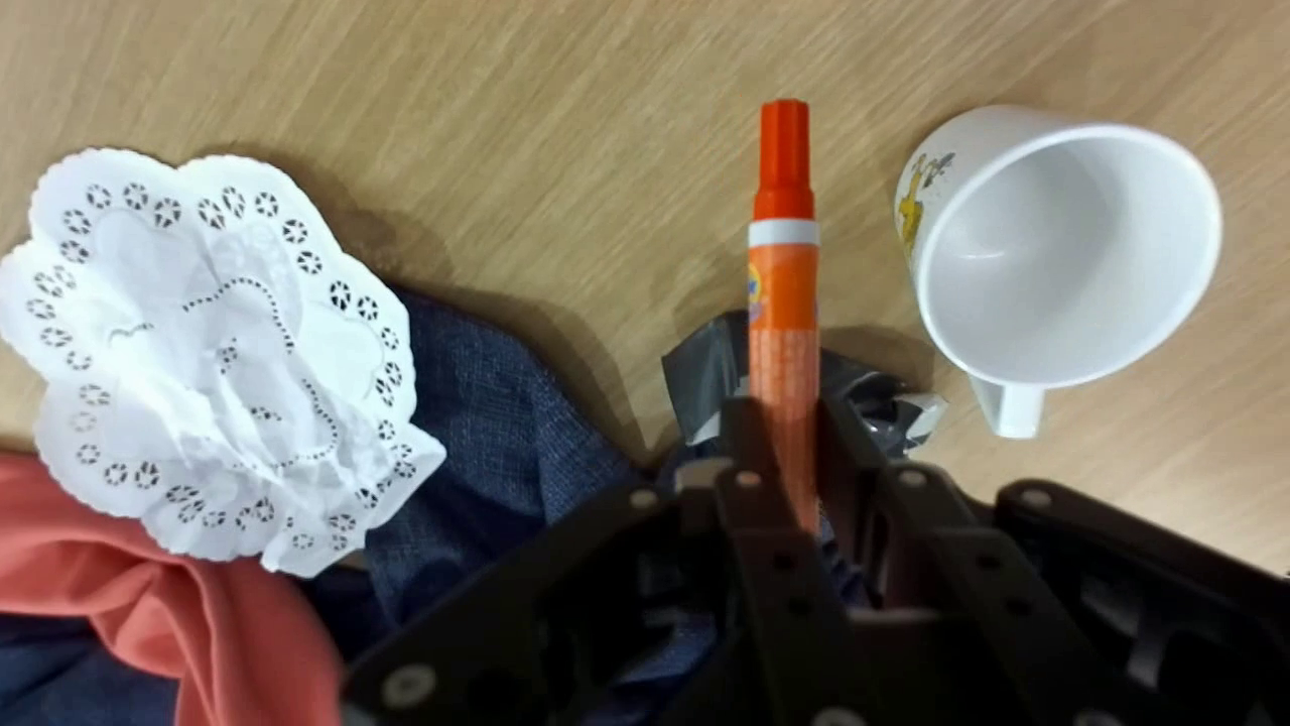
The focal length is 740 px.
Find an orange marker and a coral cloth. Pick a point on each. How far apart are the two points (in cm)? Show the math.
Orange marker: pixel (786, 230), depth: about 16.3 cm
Coral cloth: pixel (213, 623), depth: about 39.1 cm
Difference across the image: about 30.9 cm
Depth difference = 39.1 - 16.3 = 22.8 cm
Straight-line distance = sqrt(difference across the image^2 + depth difference^2) = sqrt(30.9^2 + 22.8^2) = 38.4 cm
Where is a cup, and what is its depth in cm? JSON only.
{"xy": [1059, 213], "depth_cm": 31.3}
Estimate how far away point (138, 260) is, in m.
0.36
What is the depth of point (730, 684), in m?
0.09
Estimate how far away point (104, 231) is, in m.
0.35
